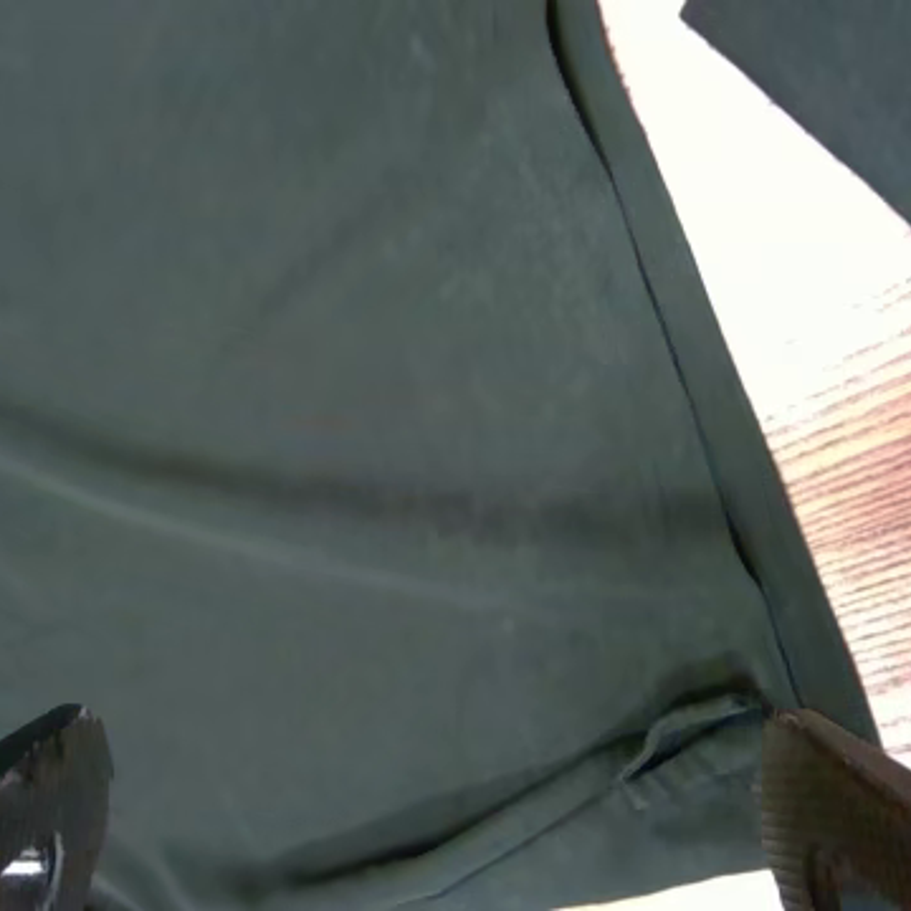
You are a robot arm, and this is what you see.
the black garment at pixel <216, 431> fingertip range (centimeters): 20.3
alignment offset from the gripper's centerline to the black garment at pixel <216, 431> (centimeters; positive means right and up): -7.4, -3.8
